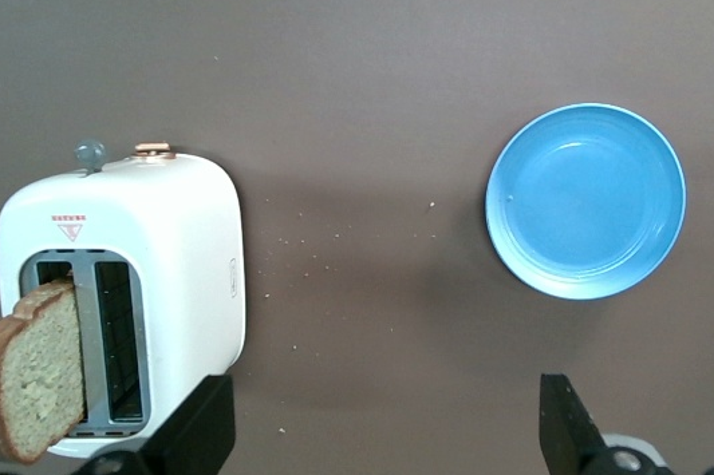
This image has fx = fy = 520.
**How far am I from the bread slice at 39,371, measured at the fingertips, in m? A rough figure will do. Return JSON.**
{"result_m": 0.31}

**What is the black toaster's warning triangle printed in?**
Red, but the toaster is white.

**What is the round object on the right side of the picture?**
It is a blue plate.

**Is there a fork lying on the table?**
No, there is no fork in view.

